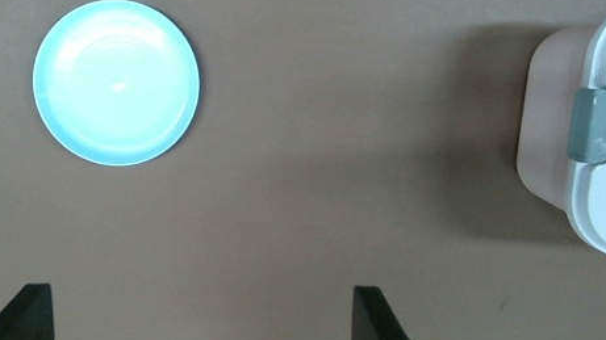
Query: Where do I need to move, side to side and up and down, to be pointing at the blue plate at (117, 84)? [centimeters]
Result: 12.1 centimetres left / 6.9 centimetres up.
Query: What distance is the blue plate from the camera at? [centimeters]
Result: About 57.3 centimetres.
